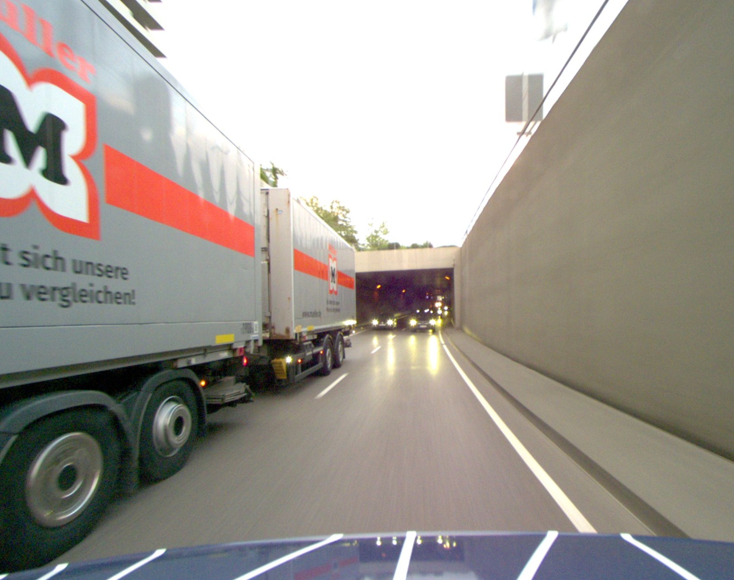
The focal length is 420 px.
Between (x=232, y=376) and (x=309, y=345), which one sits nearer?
(x=232, y=376)

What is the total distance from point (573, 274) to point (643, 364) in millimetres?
2583

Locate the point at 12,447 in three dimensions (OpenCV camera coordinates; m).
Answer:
(-2.07, 0.95, 2.67)

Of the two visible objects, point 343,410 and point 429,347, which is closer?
point 343,410

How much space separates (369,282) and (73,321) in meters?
42.4

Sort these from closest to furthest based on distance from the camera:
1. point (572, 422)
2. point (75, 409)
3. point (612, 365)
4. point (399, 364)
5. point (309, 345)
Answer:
point (75, 409), point (612, 365), point (572, 422), point (309, 345), point (399, 364)

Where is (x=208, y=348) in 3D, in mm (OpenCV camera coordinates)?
(-1730, 671, 4880)

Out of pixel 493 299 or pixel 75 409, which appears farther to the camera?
pixel 493 299

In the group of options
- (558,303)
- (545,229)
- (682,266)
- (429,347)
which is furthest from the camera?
(429,347)

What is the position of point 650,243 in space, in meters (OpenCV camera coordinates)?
(3.18, -0.52, 4.39)

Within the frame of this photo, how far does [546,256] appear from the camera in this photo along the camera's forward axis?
811 cm

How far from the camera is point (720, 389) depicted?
314 cm

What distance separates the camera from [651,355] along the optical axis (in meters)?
4.16

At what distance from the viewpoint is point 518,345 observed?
33.1 ft

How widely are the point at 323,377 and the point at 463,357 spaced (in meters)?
5.91

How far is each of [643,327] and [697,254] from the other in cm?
110

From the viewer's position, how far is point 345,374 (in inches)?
471

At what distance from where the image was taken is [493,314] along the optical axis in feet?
46.4

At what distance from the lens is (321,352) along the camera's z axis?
10330 millimetres

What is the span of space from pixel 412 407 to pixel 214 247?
177 inches

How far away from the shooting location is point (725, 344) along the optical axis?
10.2ft

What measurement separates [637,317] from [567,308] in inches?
88.9

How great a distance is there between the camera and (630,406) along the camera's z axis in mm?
4517
